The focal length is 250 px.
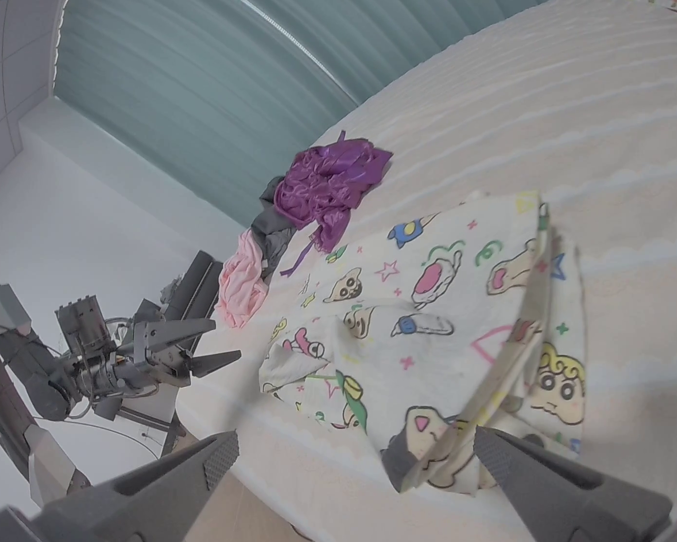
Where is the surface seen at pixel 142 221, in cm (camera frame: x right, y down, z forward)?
(-174.1, -49.7, 192.1)

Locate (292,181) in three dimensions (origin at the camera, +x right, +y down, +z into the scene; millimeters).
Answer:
(-108, -211, 583)

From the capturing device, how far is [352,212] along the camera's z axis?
17.31 inches

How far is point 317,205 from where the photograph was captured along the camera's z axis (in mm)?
476

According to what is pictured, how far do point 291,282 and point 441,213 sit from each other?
31.6 centimetres

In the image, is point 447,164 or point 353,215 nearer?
point 447,164

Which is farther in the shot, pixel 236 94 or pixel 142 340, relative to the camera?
pixel 236 94

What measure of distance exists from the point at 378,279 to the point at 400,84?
3.324 ft

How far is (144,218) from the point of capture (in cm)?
193.2

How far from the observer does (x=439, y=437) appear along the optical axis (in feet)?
0.281

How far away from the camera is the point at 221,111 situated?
60.64 inches

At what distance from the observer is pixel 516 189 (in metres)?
0.205

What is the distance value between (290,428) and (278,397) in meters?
0.042

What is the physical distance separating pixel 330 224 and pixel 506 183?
0.297 meters

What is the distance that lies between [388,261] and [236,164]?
205.0cm

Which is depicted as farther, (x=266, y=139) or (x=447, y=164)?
(x=266, y=139)

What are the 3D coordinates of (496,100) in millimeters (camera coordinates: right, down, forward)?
(240, -277, 318)

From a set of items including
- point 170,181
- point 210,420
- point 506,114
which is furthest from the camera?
point 170,181

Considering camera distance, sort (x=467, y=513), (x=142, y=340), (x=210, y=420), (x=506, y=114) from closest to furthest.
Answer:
(x=467, y=513) → (x=142, y=340) → (x=506, y=114) → (x=210, y=420)

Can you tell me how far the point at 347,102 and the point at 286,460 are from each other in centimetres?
167.6

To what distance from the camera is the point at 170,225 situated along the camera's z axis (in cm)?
205.9

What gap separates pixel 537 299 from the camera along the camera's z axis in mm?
116

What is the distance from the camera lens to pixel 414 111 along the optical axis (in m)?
0.528
